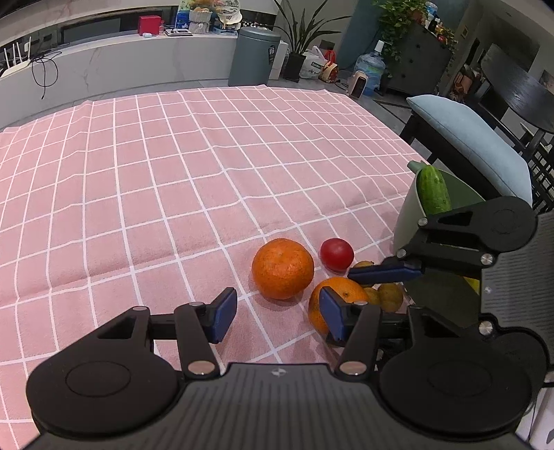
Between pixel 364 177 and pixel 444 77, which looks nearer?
pixel 364 177

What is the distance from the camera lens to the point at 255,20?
4.635 ft

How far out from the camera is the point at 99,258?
0.563ft

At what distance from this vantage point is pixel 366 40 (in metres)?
1.949

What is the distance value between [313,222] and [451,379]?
8.64 inches

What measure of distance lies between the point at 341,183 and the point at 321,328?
198 mm

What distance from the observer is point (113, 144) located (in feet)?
0.849

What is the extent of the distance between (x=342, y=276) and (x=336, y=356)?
2.98 inches

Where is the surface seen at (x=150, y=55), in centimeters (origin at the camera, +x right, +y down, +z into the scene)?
(-72.4, -98.8, 106.3)

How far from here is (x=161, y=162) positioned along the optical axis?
0.851 feet

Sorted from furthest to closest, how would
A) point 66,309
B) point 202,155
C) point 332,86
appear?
point 332,86 → point 202,155 → point 66,309

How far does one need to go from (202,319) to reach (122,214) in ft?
0.524

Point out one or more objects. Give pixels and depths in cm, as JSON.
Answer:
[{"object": "cucumber", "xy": [433, 190], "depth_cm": 22.1}, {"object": "tablecloth", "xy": [173, 173], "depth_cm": 25.3}]

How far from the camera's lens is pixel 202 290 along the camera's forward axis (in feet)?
0.602

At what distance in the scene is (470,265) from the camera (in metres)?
0.116

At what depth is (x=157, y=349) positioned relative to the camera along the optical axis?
14.5 cm

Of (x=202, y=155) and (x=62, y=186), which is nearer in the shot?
(x=62, y=186)

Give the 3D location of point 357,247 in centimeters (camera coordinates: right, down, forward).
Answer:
(8.0, 1.7, 25.6)
